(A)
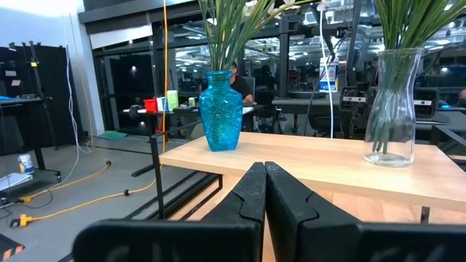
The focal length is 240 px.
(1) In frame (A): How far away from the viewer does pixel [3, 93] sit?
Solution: 2.52 m
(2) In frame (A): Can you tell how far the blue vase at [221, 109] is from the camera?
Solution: 0.37 m
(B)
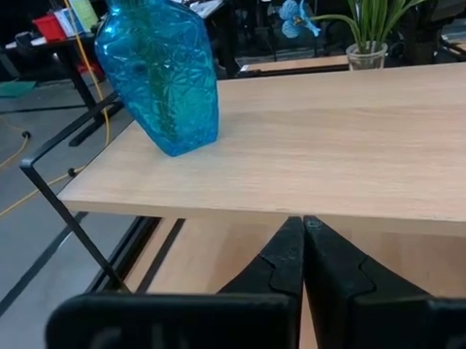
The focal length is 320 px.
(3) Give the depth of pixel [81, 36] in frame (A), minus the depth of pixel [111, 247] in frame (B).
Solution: 3.43 m
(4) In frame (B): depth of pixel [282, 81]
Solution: 0.32 m
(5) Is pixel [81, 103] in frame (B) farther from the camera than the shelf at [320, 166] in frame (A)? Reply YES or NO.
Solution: YES
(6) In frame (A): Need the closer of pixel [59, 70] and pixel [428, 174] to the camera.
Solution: pixel [428, 174]
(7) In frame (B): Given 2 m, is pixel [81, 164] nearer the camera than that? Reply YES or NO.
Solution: NO
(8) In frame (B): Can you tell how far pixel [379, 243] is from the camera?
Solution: 0.32 m
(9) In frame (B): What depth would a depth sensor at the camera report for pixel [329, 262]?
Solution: 0.07 m
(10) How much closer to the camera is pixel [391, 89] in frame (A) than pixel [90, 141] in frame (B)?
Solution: 2.38 m
